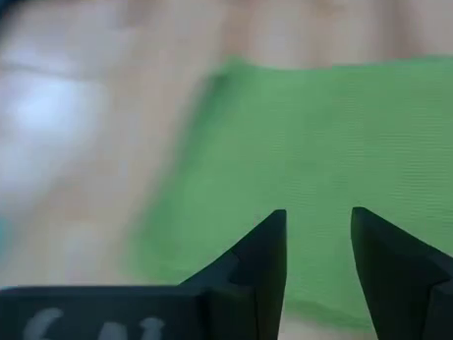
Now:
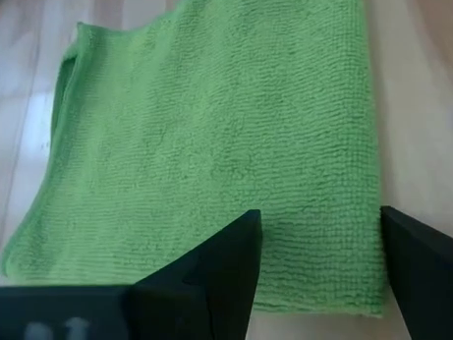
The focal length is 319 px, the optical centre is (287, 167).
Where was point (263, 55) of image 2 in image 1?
[385, 156]
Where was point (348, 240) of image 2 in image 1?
hidden
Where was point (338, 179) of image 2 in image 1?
hidden
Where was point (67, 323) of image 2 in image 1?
on the gripper
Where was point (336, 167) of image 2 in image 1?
hidden
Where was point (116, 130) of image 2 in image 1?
[239, 170]
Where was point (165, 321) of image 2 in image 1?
on the gripper
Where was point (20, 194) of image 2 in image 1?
[111, 194]
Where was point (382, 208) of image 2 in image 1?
on the gripper
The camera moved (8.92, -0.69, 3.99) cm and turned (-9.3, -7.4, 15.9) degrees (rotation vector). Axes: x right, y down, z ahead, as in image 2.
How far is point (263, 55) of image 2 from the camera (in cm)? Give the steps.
In image 1: (385, 156)
Lens distortion: small
Without the rotation = (385, 156) rotated by (9.3, 7.4, -15.9) degrees = (420, 67)
Disparity in x = 420 - 263 = 157 px
Pixels from centre = 420 - 287 = 133 px
Depth = (focal length · move right - pixels from centre · move ahead) / disparity = (319 · 8.92 - 133 · 3.99) / 157 = (2845.48 - 530.67) / 157 = 2314.81 / 157 = 14.7 cm
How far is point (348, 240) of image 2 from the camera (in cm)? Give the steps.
In image 1: hidden, so can't triangulate
Estimated depth ≈ 10.8 cm
